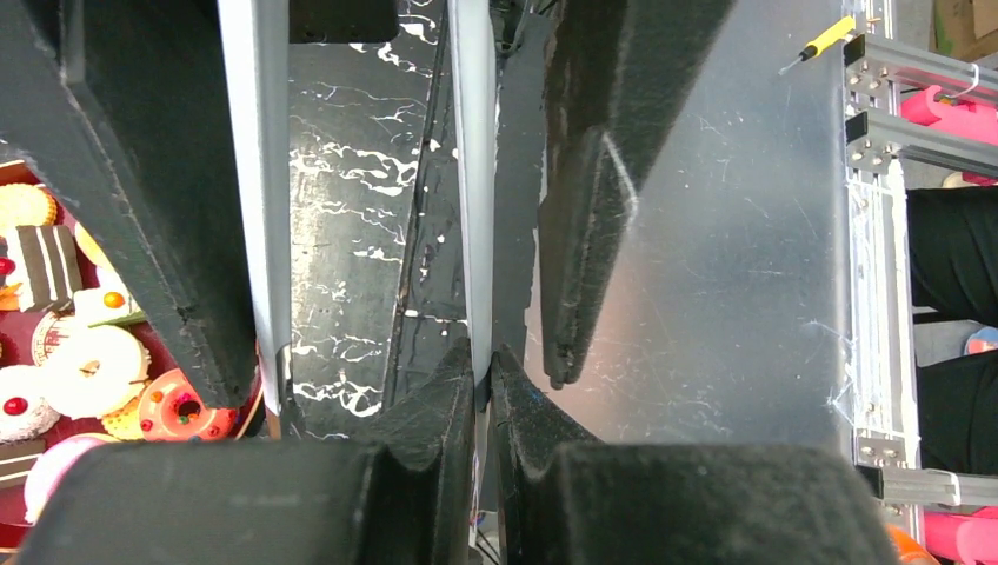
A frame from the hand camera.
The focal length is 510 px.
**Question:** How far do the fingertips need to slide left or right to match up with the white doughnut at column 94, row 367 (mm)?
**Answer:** Maybe 301 mm to the left.

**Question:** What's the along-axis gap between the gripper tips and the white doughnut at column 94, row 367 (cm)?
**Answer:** About 11.8 cm along the axis.

